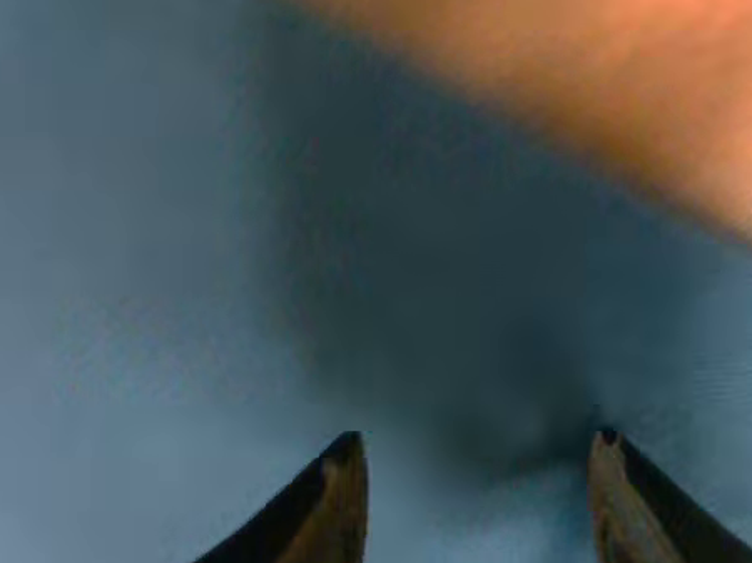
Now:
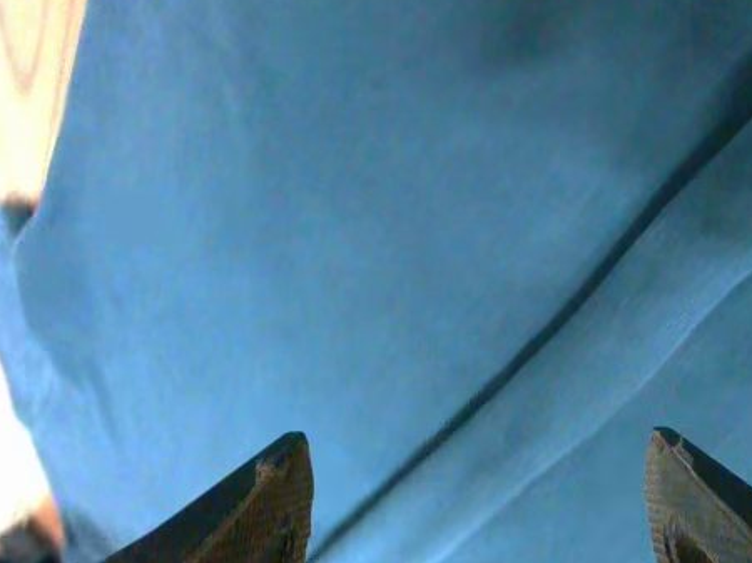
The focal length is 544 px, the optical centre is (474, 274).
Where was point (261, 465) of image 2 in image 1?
on the gripper
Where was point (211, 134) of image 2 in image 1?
out of view
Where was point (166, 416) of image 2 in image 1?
out of view
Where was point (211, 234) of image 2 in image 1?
out of view
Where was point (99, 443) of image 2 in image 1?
out of view
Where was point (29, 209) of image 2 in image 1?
out of view
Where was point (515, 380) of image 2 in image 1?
out of view
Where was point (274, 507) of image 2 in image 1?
on the gripper
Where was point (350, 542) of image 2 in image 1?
out of view
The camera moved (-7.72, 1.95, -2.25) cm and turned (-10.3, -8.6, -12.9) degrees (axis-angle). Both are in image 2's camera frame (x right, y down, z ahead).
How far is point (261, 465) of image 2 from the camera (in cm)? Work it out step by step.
Match in image 1: it moves with the camera, so can't triangulate
Estimated depth: about 7.8 cm
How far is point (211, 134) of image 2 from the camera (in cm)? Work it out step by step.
Match in image 1: out of view, so can't triangulate
Estimated depth: about 25.0 cm
